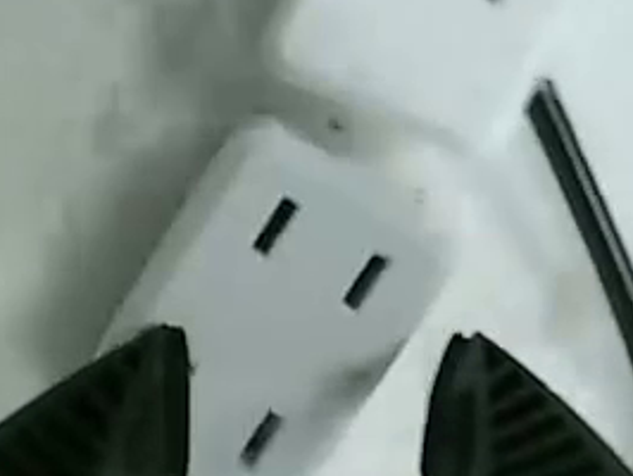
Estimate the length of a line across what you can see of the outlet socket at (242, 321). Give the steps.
Real size ≈ 3.2 cm
Opposite edges: (151, 261), (361, 400)
Size in the image = sqrt((361 - 151)^2 + (400 - 261)^2) = 252 px
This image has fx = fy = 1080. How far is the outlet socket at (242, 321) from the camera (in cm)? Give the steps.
Depth = focal length * real size / size in the image = 1080 * 3.2 / 252 = 13.7 cm
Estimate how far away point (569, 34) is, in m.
0.135
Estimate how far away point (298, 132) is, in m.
0.139
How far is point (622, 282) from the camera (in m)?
0.138
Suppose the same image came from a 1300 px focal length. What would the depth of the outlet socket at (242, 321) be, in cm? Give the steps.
Depth = focal length * real size / size in the image = 1300 * 3.2 / 252 = 16.5 cm
